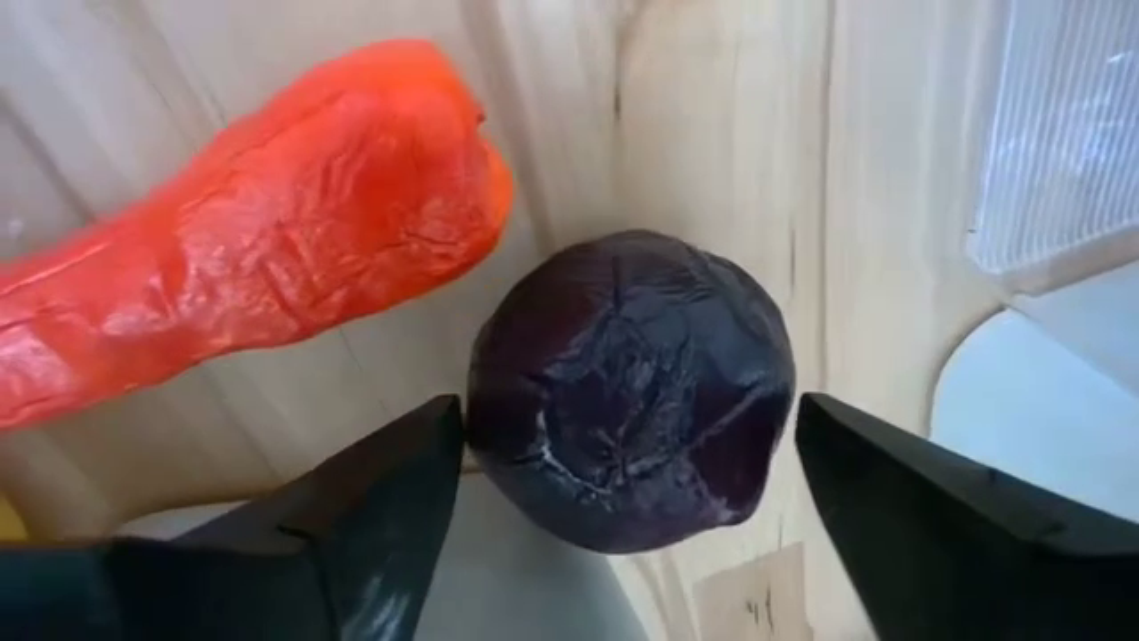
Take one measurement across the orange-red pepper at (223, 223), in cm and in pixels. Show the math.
Actual span ≈ 3.0 cm
Edge pixels: (196, 156), (274, 346)
Span in pixels = √((274 - 196)² + (346 - 156)²) = 205 px
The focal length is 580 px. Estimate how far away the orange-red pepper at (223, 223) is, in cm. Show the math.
Depth = focal length · actual span / span in pixels = 580 · 3.0 / 205 = 8.5 cm
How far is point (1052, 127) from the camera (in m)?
0.15
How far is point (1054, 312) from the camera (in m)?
0.17
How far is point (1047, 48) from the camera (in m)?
0.14
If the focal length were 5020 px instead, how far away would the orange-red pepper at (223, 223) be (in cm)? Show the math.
Depth = focal length · actual span / span in pixels = 5020 · 3.0 / 205 = 73.5 cm
